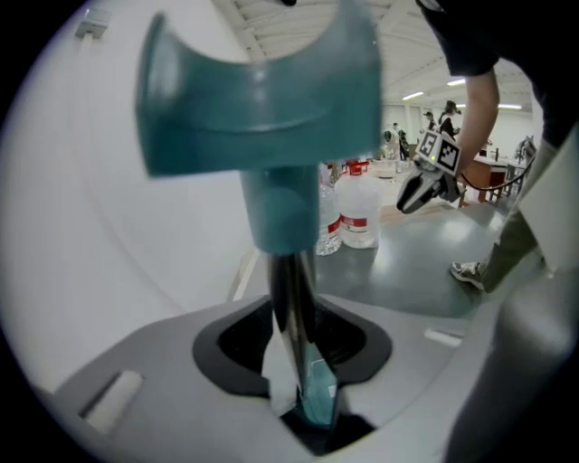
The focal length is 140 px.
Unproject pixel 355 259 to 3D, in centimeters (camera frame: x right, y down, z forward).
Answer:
(39.8, 18.3, 81.8)

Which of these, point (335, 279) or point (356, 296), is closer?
point (356, 296)

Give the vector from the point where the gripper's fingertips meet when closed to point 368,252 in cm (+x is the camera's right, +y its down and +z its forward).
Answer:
(49.2, 8.8, 71.7)

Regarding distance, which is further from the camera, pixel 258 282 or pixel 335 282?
pixel 335 282

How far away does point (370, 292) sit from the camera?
0.613m

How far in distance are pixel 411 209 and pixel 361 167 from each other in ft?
1.652

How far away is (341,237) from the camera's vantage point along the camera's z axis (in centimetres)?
91.3

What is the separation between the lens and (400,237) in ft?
2.745

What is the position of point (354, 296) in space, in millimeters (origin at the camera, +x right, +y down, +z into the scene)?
(315, 334, 629)

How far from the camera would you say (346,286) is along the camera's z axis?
68.9cm

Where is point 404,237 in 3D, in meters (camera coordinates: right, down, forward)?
(0.806, 0.044, 0.822)

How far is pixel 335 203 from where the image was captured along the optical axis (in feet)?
2.480

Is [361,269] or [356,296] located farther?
[361,269]

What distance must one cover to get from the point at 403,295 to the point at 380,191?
1.873 feet

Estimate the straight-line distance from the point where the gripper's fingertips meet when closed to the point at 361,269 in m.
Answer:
0.773

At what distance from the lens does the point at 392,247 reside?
0.796 metres

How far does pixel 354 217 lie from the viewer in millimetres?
749

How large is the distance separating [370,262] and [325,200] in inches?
18.55

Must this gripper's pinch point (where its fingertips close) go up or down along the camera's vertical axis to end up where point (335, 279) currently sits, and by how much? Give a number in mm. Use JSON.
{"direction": "down", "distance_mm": 228}

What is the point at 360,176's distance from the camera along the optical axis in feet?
2.248

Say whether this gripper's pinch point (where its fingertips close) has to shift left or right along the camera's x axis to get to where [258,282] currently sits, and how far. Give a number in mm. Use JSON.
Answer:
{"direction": "left", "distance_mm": 75}

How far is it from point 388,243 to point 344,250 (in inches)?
12.55

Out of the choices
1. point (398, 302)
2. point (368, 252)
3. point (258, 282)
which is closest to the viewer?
point (258, 282)

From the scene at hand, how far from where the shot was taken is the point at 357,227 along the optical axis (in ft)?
2.525

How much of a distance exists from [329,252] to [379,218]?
1.270 feet

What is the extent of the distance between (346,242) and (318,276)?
0.308 meters

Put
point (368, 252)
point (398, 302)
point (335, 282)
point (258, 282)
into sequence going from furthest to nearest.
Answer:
point (368, 252), point (335, 282), point (398, 302), point (258, 282)
